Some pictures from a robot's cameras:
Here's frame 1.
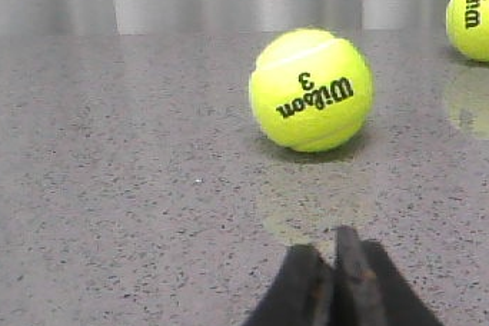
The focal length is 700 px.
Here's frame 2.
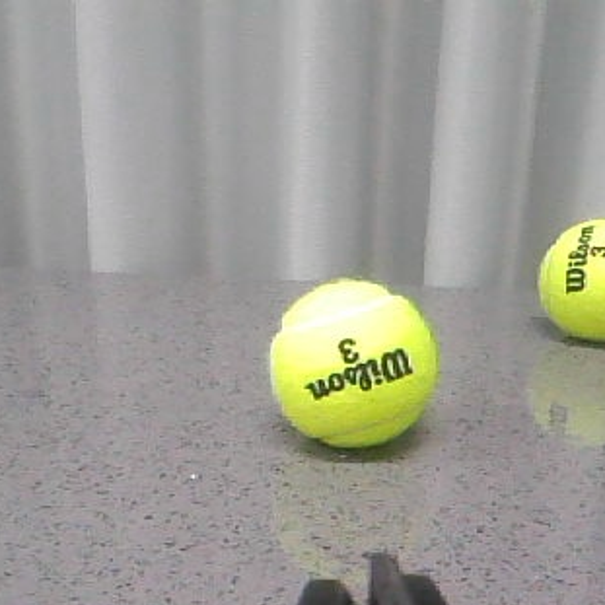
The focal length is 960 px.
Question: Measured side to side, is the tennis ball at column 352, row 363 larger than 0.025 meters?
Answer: Yes

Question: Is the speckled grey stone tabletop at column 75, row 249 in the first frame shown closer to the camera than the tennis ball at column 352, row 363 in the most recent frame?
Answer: Yes

